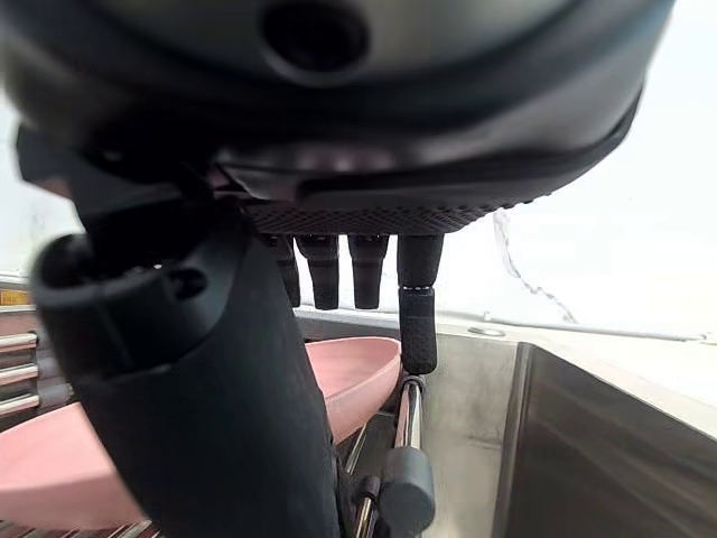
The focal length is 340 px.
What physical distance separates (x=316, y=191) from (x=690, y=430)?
15.6 centimetres

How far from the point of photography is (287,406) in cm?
6.5

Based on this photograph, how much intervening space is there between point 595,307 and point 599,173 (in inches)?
6.26

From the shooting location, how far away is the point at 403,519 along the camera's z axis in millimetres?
113

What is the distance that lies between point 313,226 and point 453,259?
0.391 metres

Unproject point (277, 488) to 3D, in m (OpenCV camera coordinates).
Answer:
(-0.015, 0.039, 0.064)

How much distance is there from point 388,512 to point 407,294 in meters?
0.081

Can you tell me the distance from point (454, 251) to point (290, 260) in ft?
1.115

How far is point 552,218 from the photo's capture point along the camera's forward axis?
1.352 feet

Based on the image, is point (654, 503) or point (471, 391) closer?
point (654, 503)

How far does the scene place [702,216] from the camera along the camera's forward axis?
0.372 metres

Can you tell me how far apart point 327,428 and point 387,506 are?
52 millimetres

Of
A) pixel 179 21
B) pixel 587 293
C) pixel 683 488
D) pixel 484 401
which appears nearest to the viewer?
pixel 179 21

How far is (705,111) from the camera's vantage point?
0.364 metres

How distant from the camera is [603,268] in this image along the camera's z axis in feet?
1.320

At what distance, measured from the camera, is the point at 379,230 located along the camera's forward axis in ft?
0.283

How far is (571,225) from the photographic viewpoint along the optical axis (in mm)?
407

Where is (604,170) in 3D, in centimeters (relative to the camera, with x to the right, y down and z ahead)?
(28.7, -12.8, 39.3)

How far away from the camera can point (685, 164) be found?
0.373 metres

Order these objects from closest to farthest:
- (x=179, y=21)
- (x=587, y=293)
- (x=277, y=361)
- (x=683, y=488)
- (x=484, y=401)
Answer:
1. (x=179, y=21)
2. (x=277, y=361)
3. (x=683, y=488)
4. (x=484, y=401)
5. (x=587, y=293)

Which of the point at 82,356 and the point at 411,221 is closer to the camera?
the point at 82,356

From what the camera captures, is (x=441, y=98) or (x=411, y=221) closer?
(x=441, y=98)

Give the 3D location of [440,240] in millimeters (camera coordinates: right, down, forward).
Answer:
(33, -16, 133)
